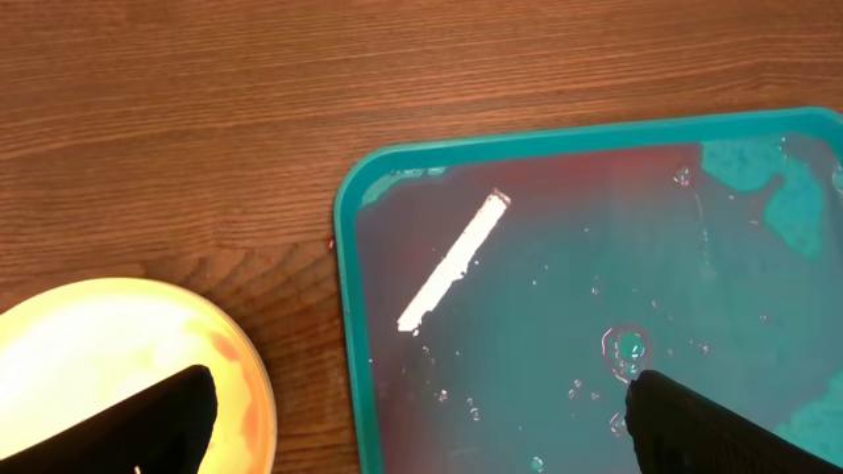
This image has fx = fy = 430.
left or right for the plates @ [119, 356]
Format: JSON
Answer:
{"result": "left"}
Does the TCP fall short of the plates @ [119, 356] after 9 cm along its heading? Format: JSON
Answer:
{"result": true}
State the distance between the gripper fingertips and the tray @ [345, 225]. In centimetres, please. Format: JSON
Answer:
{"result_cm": 20.3}
